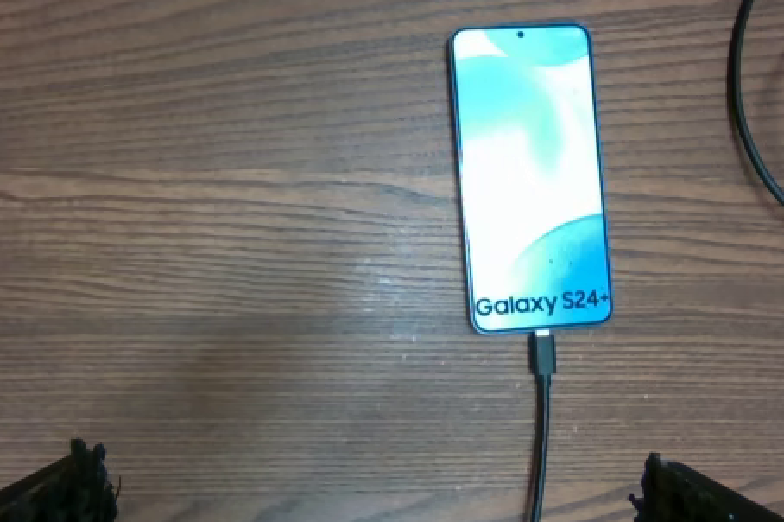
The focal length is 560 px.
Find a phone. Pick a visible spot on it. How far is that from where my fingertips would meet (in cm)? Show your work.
Where the fingertips would meet: pixel (375, 485), depth ≈ 9.5 cm
Phone: pixel (520, 66), depth ≈ 28.9 cm
Ahead = object depth − fingertip depth = 28.9 − 9.5 = 19.4 cm
Right of the fingertips ≈ 7.3 cm
Down from the fingertips ≈ -14.7 cm
Total distance = √(ahead² + right² + down²) = √(19.4² + 7.3² + (-14.7)²) = 25.4 cm
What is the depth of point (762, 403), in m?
0.305
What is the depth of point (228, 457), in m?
0.280
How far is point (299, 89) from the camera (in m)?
0.288
